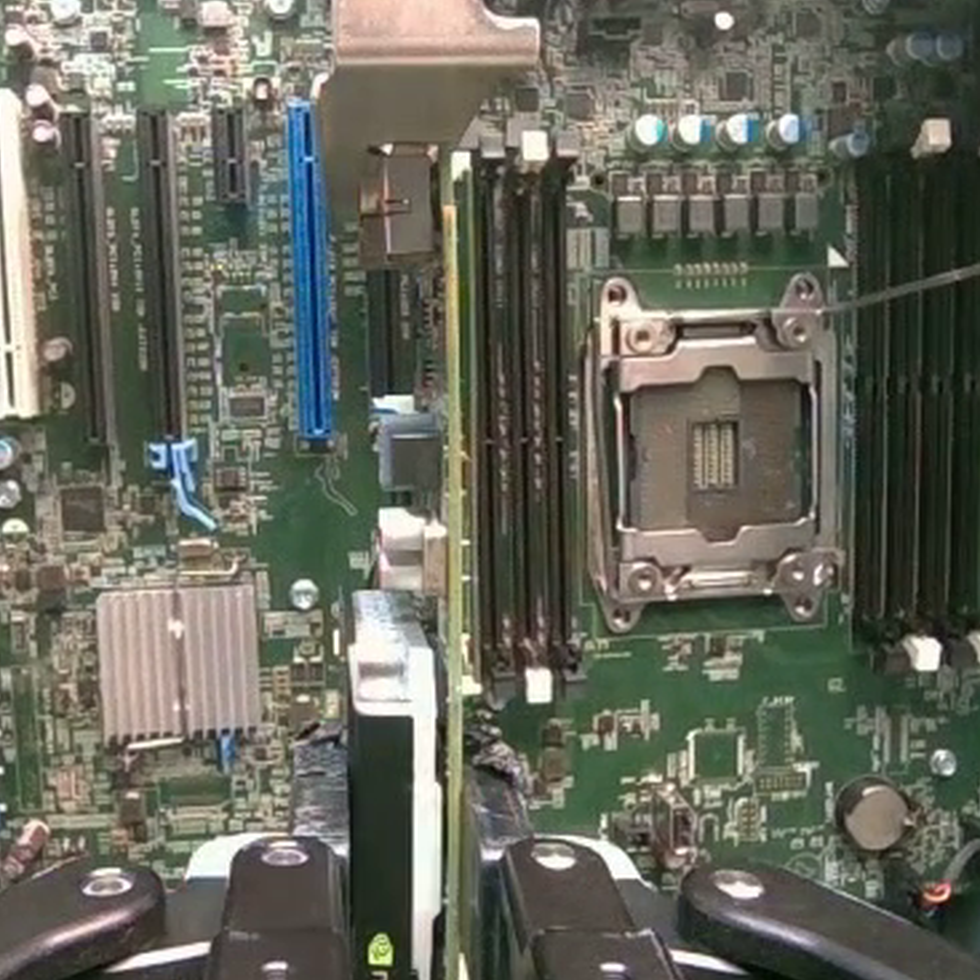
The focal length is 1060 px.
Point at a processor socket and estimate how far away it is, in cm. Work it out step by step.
Pixel: (711, 407)
Edges: (708, 315), (713, 598)
Apparent size = √((713 − 708)² + (598 − 315)²) = 283 px
Real size ≈ 8.2 cm
Distance from the camera = focal length × real size / apparent size = 1060 × 8.2 / 283 = 30.7 cm
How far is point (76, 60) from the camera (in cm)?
28.4
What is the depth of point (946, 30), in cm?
29.9
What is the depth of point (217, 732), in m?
0.299
